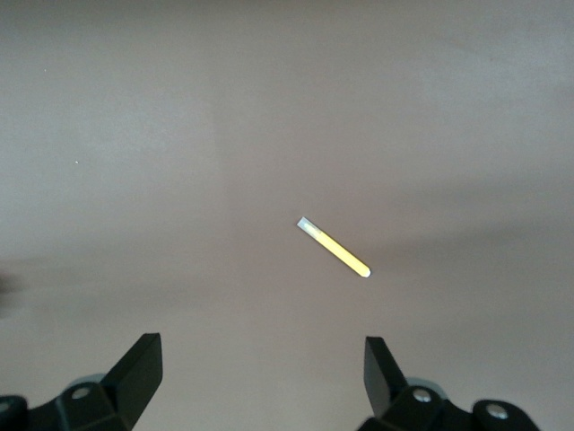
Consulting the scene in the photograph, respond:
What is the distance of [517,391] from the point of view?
0.55m

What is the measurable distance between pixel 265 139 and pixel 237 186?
79mm

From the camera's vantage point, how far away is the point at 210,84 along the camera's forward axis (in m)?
0.48

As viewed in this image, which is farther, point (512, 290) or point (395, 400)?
point (512, 290)

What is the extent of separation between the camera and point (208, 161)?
0.50m

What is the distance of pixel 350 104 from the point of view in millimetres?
478

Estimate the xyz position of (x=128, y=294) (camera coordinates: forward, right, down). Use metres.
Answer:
(0.550, -0.256, 0.123)

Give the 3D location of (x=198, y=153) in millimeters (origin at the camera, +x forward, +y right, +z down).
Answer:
(501, -131, -92)

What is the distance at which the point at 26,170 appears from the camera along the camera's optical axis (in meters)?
0.52

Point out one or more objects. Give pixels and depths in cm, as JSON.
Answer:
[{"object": "yellow pen", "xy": [334, 247], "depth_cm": 50.9}]

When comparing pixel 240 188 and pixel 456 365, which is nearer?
pixel 240 188

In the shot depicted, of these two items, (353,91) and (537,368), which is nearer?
(353,91)

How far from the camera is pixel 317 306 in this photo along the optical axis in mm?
540

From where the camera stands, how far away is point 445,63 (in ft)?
1.51

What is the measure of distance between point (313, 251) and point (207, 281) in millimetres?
171

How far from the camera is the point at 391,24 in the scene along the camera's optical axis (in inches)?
17.93

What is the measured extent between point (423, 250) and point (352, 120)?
216 mm

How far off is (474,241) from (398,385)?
461 millimetres
